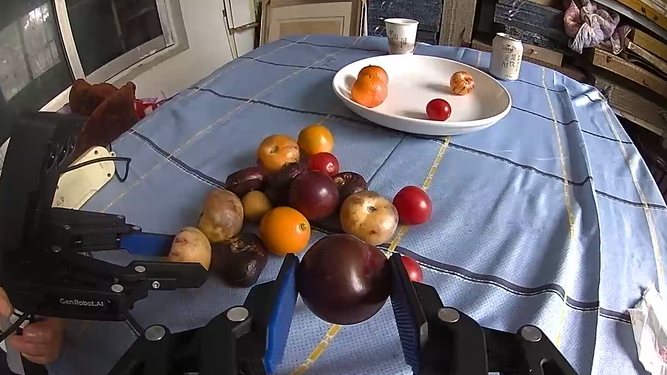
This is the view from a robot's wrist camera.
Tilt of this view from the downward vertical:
47 degrees
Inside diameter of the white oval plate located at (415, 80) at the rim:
24.6 centimetres
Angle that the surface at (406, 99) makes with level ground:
1 degree
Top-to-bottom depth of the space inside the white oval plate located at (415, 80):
3.2 centimetres
